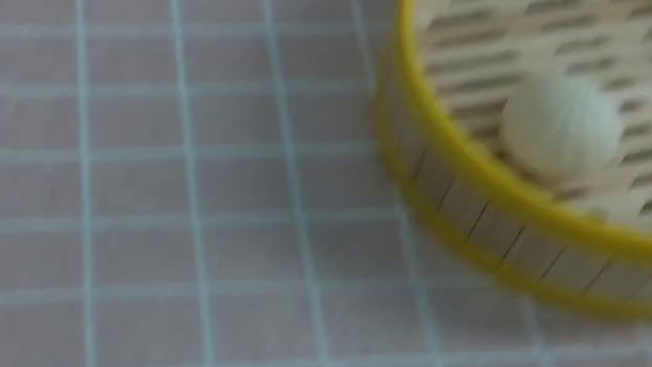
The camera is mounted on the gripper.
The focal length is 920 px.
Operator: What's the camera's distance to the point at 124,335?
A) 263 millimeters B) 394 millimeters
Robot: B
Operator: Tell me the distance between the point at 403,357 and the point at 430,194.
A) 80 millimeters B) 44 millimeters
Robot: A
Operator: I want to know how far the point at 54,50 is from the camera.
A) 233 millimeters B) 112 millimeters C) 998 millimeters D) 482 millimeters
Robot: D
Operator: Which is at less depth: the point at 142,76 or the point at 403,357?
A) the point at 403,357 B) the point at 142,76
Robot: A
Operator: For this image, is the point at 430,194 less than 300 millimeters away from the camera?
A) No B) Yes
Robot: A
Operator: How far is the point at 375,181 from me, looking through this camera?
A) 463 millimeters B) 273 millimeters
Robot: A
